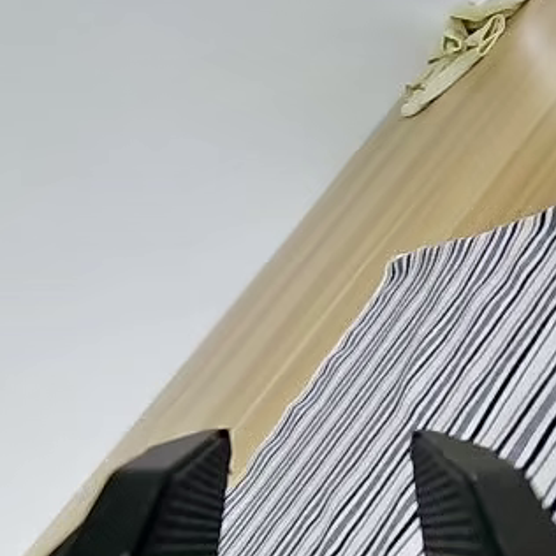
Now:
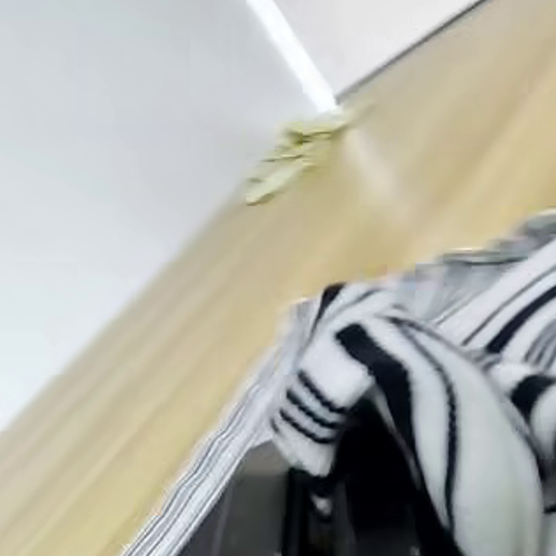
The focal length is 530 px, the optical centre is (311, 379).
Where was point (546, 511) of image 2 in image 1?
moved
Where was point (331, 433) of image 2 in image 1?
moved
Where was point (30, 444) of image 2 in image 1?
[199, 391]
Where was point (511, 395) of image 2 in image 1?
moved
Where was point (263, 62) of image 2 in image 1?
out of view
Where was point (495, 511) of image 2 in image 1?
out of view
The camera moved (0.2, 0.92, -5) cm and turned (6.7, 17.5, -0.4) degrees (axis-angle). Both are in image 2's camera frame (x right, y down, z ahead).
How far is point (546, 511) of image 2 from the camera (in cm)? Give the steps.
Match in image 1: it moved, so can't triangulate
Estimated depth: about 6.8 cm
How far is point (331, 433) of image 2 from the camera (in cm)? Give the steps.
Match in image 1: it moved, so can't triangulate
Estimated depth: about 6.9 cm
